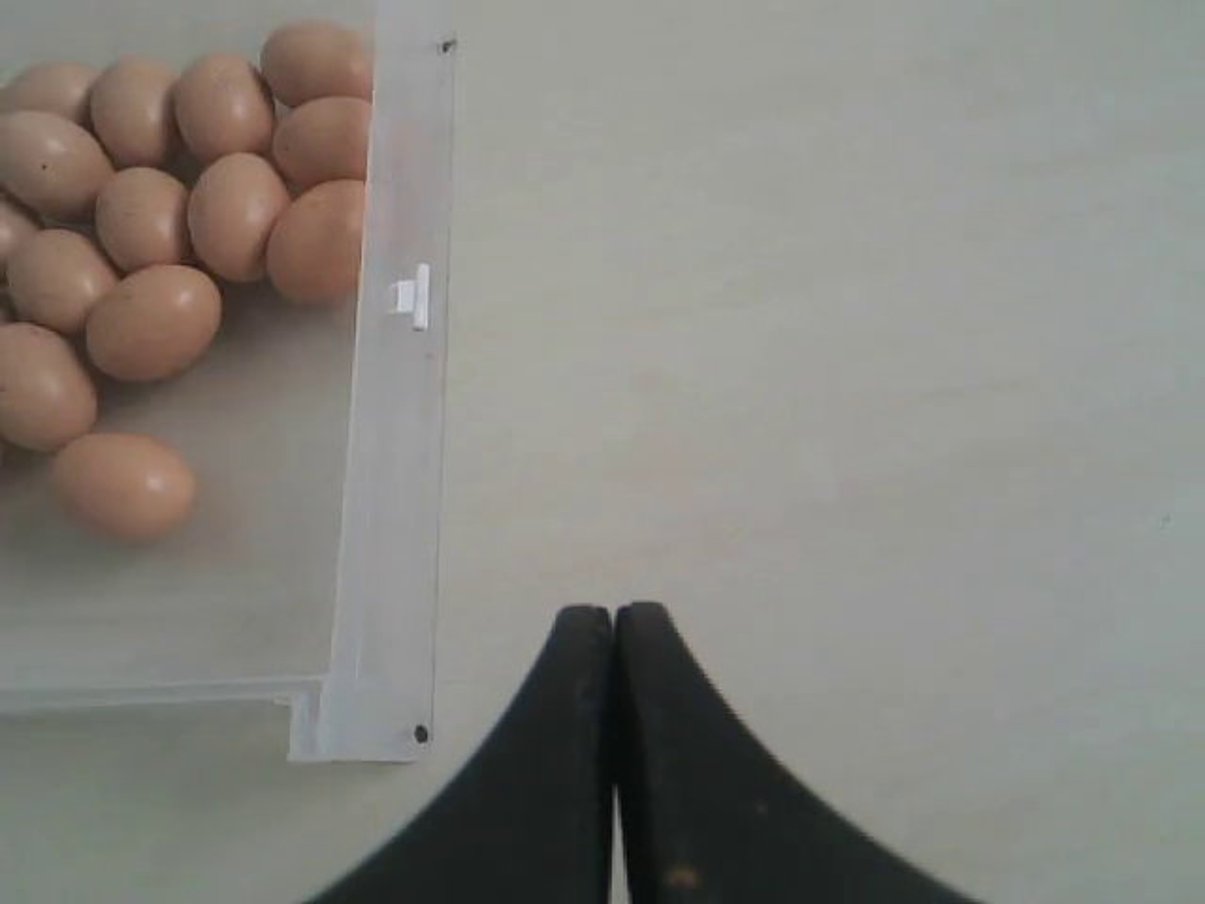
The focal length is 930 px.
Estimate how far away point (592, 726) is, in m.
0.09
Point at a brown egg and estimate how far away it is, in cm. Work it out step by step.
Position in the image: (127, 484)
Opposite edges: (123, 435), (123, 539)
Size in the image = 539 - 435 = 104 px
True size ≈ 4.0 cm
Depth = focal length * true size / size in the image = 930 * 4.0 / 104 = 35.8 cm
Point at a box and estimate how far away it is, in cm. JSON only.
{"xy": [290, 597], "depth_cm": 37.4}
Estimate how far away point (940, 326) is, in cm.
38.2
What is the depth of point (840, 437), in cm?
36.9
